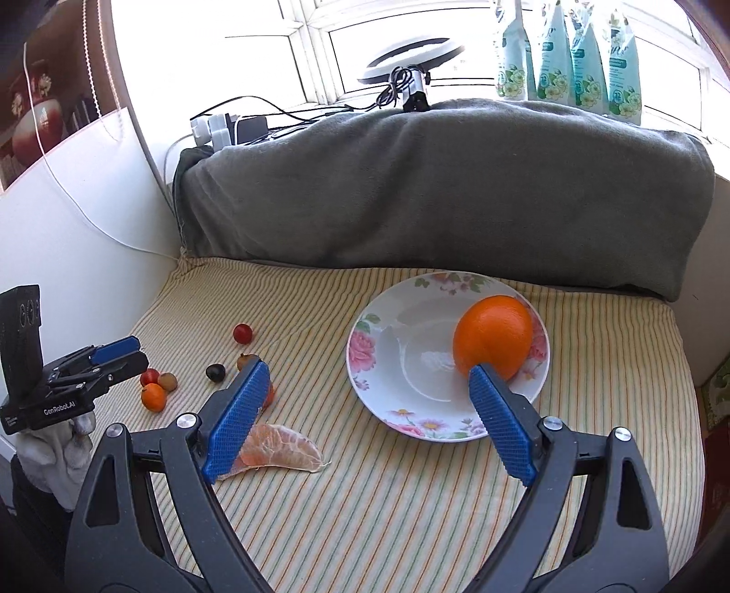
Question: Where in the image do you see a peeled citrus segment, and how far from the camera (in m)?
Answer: 283,449, 0.199 m

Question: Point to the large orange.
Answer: 494,335

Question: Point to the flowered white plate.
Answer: 365,361

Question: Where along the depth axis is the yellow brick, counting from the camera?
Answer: This image doesn't seem to have a yellow brick in it.

